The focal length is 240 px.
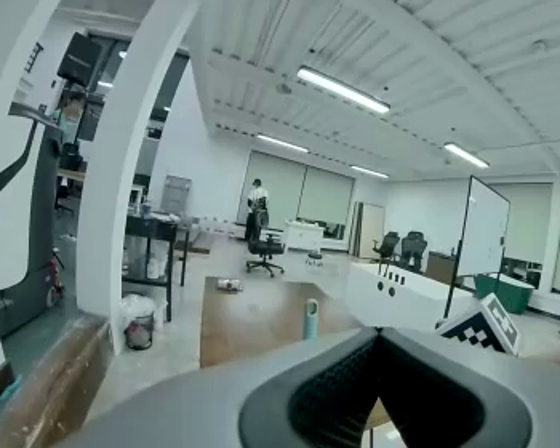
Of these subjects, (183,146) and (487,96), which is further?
(183,146)

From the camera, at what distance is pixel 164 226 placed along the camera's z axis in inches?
80.68

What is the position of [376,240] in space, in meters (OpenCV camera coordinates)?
(2.176, 0.406, 5.236)

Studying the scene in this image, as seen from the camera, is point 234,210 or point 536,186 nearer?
point 536,186

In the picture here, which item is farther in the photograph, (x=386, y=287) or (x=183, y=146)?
(x=183, y=146)

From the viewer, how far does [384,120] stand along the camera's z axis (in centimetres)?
346.6

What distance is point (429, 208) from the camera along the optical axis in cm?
434.2

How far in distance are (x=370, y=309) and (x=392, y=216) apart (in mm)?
3161

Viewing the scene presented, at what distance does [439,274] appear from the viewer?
4.155m

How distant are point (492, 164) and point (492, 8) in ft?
11.301

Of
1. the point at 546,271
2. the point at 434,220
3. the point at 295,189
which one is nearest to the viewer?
the point at 546,271

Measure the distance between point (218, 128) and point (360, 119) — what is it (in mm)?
3964

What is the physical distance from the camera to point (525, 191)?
9.465 feet

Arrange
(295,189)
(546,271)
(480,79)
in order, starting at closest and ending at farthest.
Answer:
(480,79) < (546,271) < (295,189)

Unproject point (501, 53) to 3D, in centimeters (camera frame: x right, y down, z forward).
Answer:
(181.0, -158.1, 123.1)

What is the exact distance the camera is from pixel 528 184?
9.271ft

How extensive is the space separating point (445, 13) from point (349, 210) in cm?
460.7

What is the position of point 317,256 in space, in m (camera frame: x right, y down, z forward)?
(0.807, 0.734, 5.382)

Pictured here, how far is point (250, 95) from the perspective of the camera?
13.247ft

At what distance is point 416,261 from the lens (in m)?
4.108

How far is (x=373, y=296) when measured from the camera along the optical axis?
2.652 m

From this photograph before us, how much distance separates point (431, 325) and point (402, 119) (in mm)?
3047

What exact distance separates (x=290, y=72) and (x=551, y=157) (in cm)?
422.3
